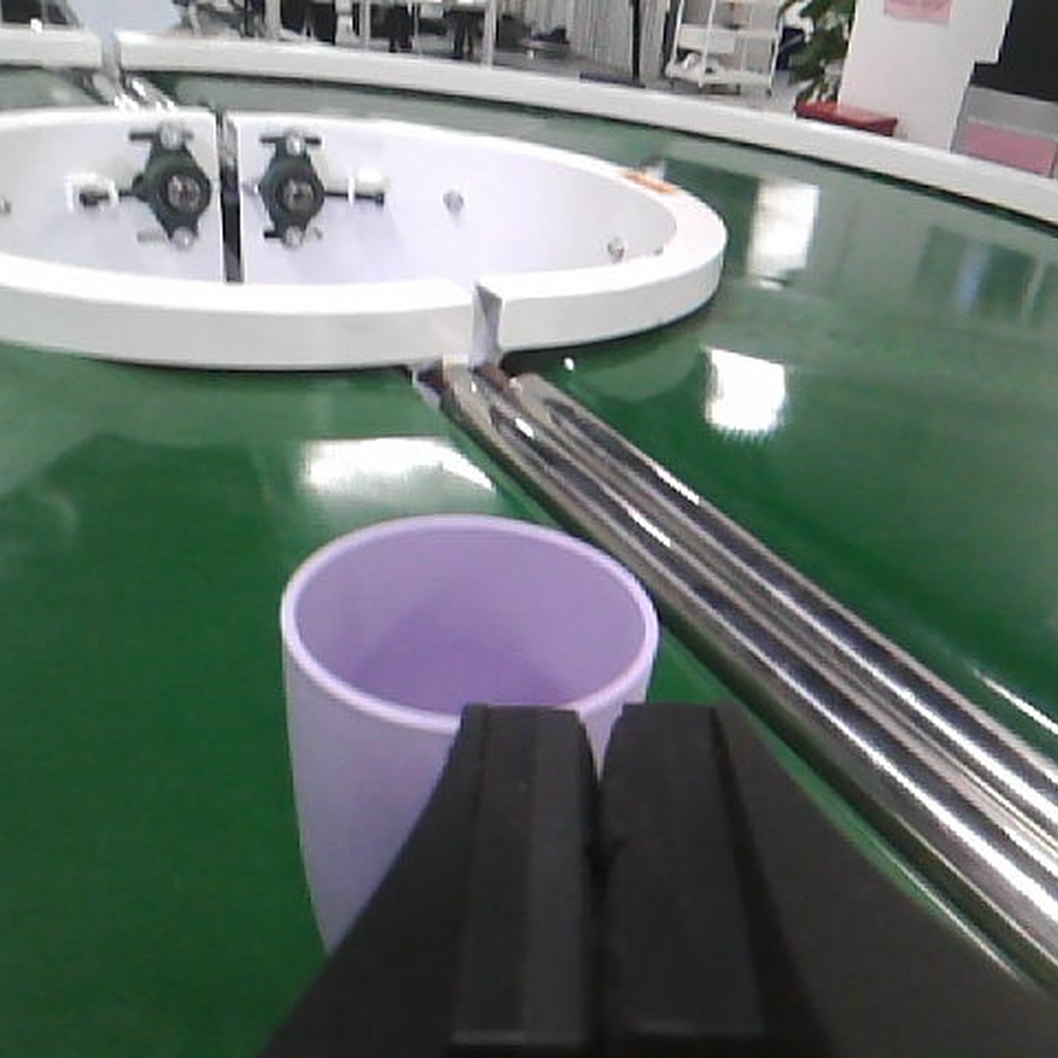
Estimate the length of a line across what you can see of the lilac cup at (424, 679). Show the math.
Real span ≈ 8.2 cm
Edge pixels: (294, 772), (601, 554)
Apparent span = √((601 − 294)² + (772 − 554)²) = 377 px
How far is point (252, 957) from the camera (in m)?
0.27
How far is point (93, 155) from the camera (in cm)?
95.5
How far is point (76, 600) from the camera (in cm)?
39.1
